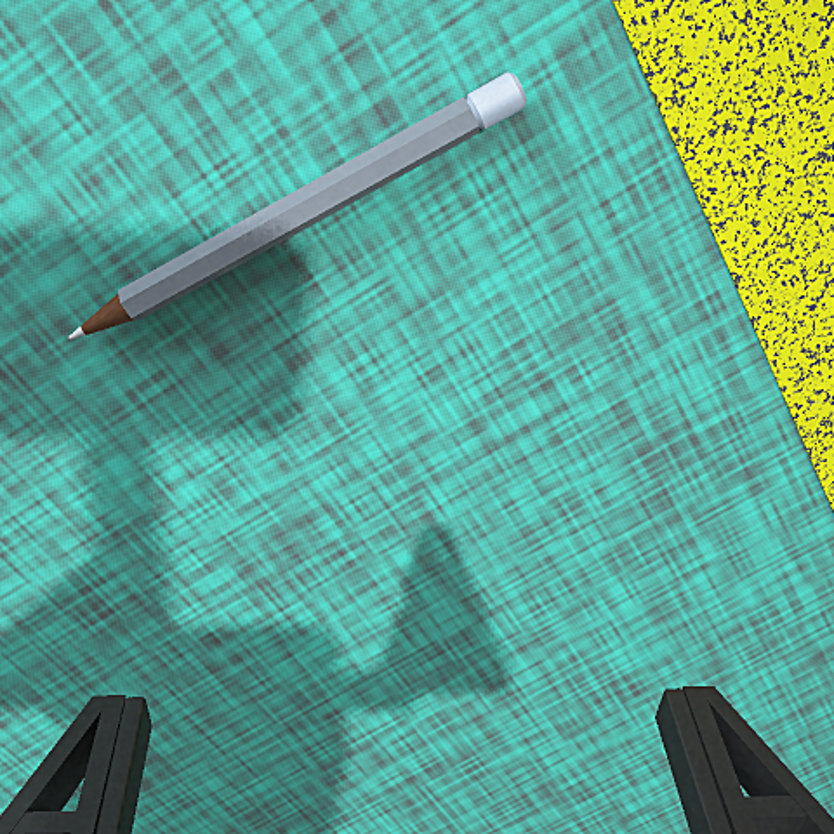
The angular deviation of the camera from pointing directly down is 27 deg.
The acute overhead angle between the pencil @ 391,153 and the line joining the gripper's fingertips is 29 deg.
